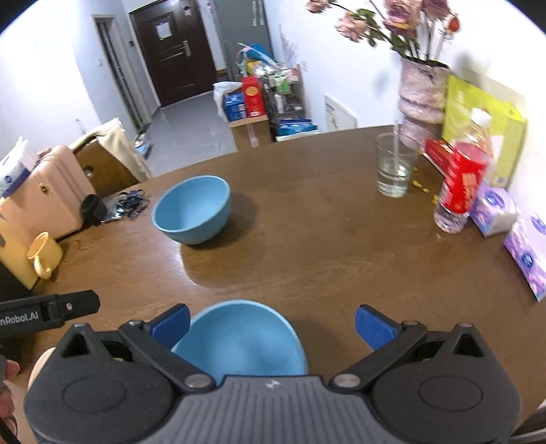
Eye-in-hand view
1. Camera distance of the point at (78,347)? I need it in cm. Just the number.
6.6
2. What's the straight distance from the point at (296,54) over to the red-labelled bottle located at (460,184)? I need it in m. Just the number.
1.884
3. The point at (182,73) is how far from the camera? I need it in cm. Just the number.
362.4
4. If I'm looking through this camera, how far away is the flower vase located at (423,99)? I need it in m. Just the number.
0.435
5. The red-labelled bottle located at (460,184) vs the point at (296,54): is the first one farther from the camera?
Nope
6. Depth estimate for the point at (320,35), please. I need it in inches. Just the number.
40.7
